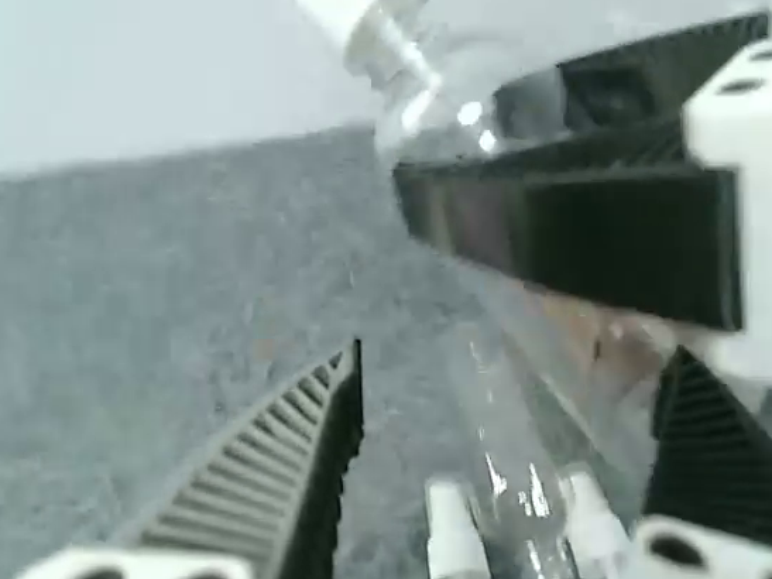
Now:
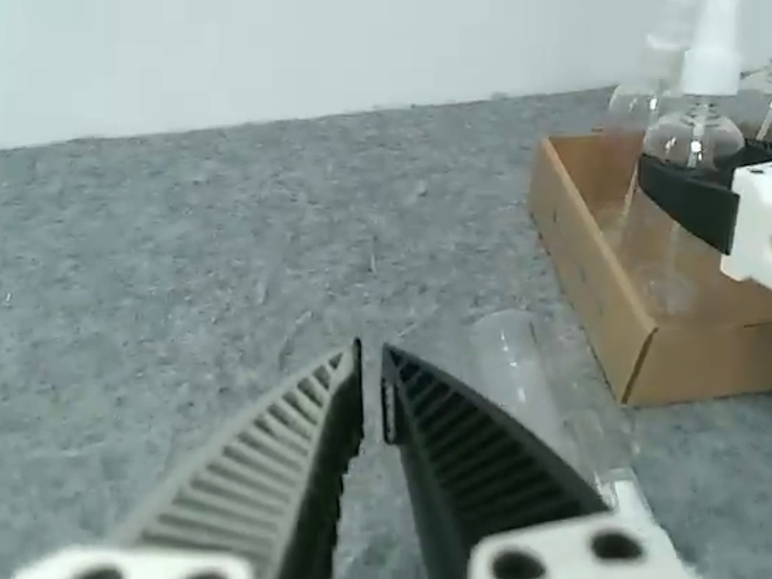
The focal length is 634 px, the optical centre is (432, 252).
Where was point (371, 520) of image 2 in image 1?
[357, 519]
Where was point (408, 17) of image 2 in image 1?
hidden
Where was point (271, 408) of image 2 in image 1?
on the gripper
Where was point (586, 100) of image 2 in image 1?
hidden
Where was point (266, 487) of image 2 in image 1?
on the gripper
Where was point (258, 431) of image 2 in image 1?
on the gripper
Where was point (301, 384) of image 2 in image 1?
on the gripper
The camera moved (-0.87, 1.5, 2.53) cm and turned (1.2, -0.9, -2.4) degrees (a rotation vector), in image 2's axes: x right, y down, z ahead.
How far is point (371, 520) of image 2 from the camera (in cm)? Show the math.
In image 1: (357, 519)
Lens distortion: small
Without the rotation = (357, 519) rotated by (-1.2, 0.9, 2.4) degrees = (355, 531)
Shift in x = 355 - 371 = -16 px
Pixels from centre = 355 - 432 = -77 px
Depth = (focal length · move right - pixels from centre · move ahead) / shift = (634 · (-0.87) - (-77) · 2.53) / (-16) = (-551.58 - (-194.81)) / (-16) = -356.77 / (-16) = 22.3 cm
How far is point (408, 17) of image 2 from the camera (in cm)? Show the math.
In image 1: hidden, so can't triangulate
Depth ≈ 45.4 cm
